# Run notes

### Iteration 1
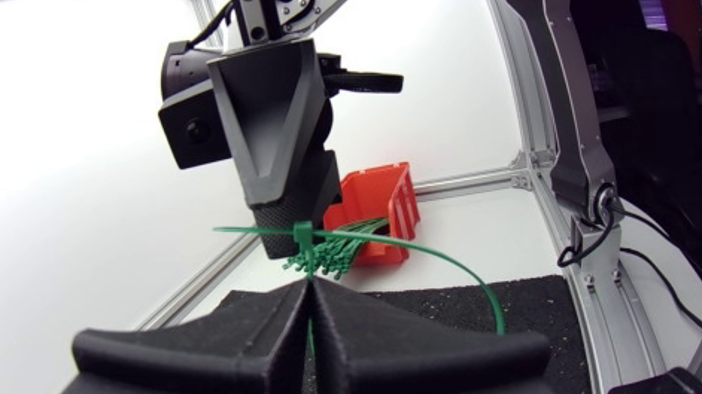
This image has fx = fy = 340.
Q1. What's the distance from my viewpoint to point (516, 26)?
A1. Maybe 0.580 m.


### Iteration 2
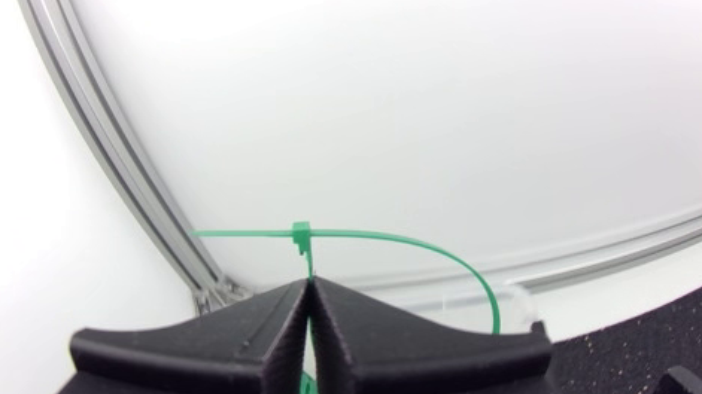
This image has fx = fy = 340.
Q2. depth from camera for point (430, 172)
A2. 0.353 m from the camera.


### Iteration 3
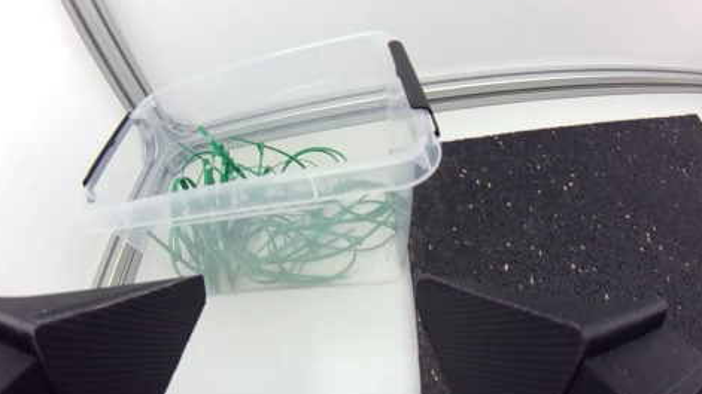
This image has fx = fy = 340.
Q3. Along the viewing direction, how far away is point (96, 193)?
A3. That's 0.234 m.

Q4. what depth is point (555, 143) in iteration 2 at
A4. Approximately 0.316 m.

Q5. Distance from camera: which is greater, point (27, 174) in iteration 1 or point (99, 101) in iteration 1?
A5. Point (99, 101) in iteration 1, by depth.

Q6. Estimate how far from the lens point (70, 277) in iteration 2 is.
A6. 0.247 m or so.

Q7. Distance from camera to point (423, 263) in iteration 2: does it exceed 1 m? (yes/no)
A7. No.

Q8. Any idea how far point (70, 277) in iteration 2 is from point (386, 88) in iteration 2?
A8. It's about 0.365 m.

